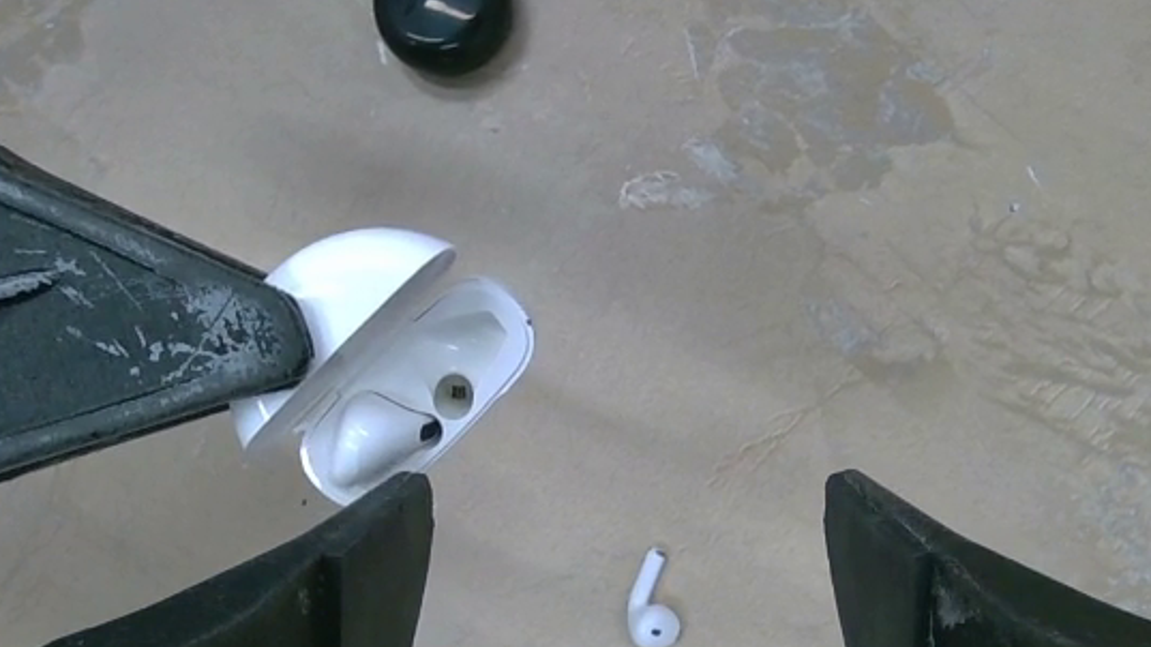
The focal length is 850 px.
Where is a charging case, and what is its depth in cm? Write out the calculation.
Position in the image: (412, 360)
Edge pixels: (276, 270), (451, 444)
Apparent size = √((451 - 276)² + (444 - 270)²) = 247 px
True size ≈ 4.0 cm
Distance from the camera = focal length · true size / apparent size = 850 · 4.0 / 247 = 13.8 cm
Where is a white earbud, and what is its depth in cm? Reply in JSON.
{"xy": [654, 628], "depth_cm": 27.2}
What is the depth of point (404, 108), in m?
0.31
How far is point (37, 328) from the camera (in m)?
0.12
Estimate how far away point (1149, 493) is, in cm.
27.0
